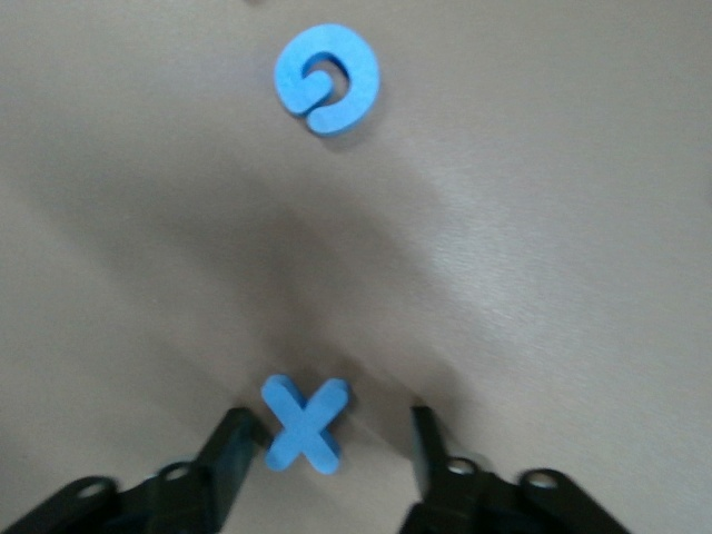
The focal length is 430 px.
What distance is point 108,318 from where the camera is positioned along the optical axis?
5.79 inches

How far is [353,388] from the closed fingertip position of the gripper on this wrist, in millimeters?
25

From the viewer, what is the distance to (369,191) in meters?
0.143

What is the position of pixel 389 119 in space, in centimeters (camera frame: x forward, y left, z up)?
(14.0, -1.0, 4.9)

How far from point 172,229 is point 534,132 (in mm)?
124

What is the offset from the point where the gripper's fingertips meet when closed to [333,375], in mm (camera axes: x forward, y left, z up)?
(-14, -2, 23)

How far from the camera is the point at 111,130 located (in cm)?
14.1

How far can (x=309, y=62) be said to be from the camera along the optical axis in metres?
0.135

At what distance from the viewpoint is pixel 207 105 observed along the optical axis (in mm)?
140

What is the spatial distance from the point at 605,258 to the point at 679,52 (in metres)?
0.070

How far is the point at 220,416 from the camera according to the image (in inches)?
5.94

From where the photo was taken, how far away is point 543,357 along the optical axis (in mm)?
149

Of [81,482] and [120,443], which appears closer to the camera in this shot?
[81,482]

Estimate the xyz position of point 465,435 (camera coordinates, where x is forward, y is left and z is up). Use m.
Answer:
(0.151, -0.038, -0.059)

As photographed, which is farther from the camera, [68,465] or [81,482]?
[68,465]

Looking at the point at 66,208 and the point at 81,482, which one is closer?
the point at 81,482

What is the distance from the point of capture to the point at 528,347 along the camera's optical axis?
14.8cm

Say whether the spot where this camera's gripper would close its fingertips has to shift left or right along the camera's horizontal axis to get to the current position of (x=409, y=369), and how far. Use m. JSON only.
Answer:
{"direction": "right", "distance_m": 0.029}

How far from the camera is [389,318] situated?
0.483ft

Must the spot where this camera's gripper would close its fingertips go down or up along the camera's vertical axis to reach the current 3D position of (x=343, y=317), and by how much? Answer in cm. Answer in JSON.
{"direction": "up", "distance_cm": 4.3}

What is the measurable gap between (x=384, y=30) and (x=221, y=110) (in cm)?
5.9

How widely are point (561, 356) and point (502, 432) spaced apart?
34mm

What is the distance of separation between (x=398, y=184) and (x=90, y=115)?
0.341 ft

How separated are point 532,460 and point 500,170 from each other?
10.2 cm

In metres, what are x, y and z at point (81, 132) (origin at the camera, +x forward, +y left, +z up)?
(0.141, 0.091, 0.045)
